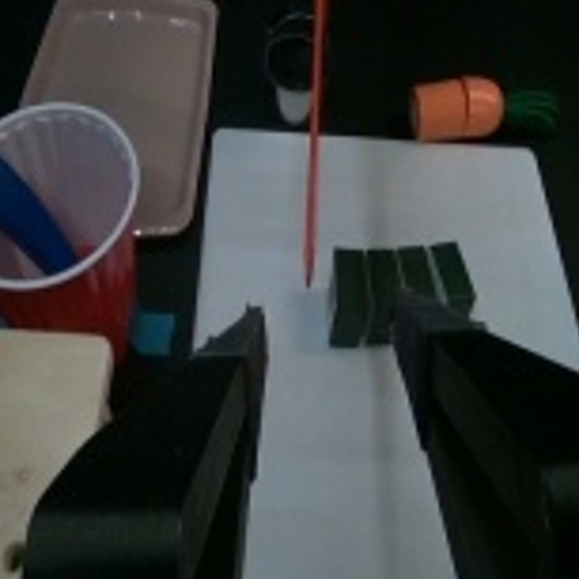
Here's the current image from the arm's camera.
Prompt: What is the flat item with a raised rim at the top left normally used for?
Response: Carrying or serving things

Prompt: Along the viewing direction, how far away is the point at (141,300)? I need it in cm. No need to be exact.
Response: The camera is 43cm from the point at (141,300).

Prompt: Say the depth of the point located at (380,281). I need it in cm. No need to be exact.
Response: I'd say 40cm.

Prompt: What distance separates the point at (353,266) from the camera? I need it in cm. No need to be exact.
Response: Its depth is about 40cm.

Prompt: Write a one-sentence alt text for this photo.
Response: A robot gripper reaches over a white board holding a row of dark green pieces, with a cup, a tray and a toy carrot nearby.

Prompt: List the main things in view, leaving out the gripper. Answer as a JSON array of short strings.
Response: ["white board", "dark green blocks", "thin red stick", "toy carrot", "red and white cup", "blue object in the cup", "pinkish tray", "small clear container", "pale wooden board"]

